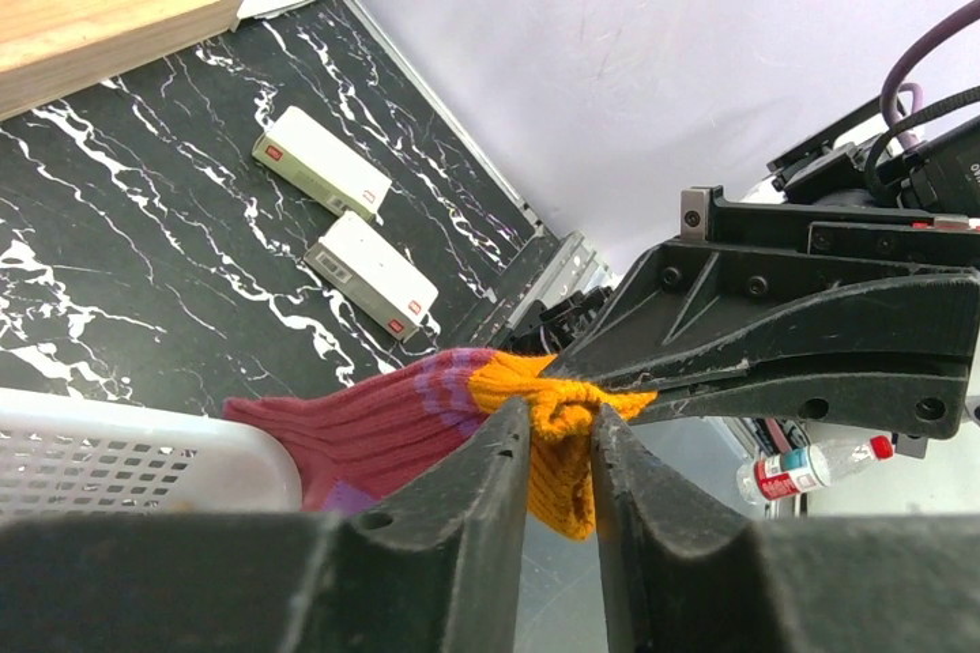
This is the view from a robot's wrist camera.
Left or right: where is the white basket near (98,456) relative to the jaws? Left
